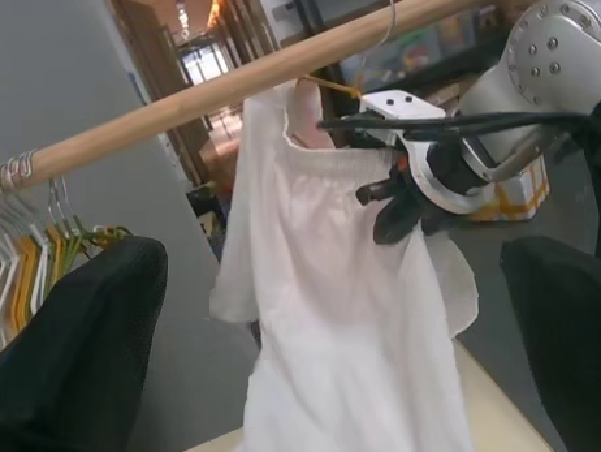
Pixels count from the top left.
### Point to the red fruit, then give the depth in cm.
No red fruit in this image.

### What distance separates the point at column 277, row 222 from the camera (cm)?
42.2cm.

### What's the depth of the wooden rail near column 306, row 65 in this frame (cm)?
36.1cm.

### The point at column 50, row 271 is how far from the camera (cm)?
39.5cm.

